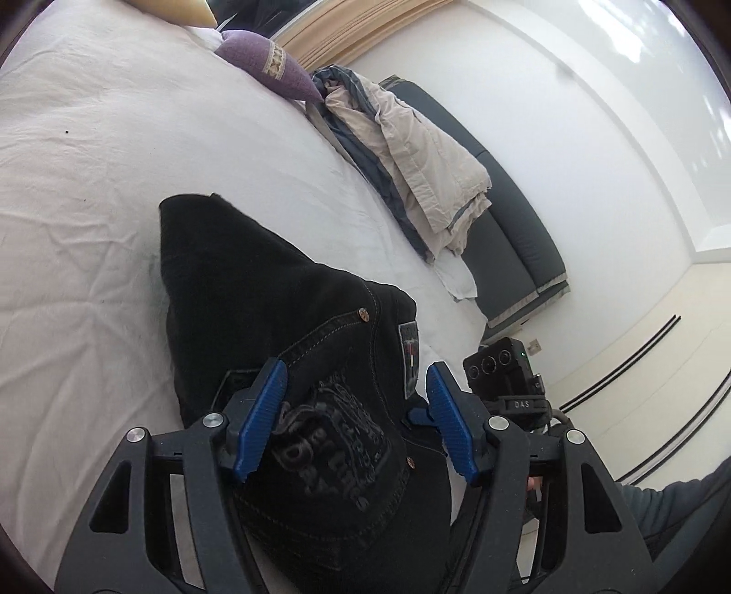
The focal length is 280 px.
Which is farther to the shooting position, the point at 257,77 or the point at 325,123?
the point at 325,123

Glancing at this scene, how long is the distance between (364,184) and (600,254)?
5.260ft

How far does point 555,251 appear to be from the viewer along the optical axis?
4.574 feet

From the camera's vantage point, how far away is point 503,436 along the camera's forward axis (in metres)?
0.064

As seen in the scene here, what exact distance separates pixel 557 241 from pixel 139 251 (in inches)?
75.55

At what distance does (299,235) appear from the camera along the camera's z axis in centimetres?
30.6

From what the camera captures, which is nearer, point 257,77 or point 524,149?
point 257,77

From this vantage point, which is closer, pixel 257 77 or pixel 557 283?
pixel 257 77

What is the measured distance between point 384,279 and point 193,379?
1.306ft

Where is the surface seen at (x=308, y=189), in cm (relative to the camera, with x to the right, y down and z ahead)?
(-8.5, -17.0, 42.5)

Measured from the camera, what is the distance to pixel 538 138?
1396mm

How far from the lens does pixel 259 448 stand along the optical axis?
2.80 inches

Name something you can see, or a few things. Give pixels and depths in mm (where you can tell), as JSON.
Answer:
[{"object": "bench", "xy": [516, 238], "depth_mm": 1476}, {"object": "bed", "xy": [92, 206]}, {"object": "pants", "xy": [274, 320]}, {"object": "pillow", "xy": [270, 69], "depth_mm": 584}]

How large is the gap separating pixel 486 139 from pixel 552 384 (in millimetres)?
1707

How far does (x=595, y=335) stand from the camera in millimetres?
1350

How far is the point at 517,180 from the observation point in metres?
1.501

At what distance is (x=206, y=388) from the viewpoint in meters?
0.106

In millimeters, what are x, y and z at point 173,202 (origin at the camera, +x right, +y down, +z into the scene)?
(-105, -52, 125)
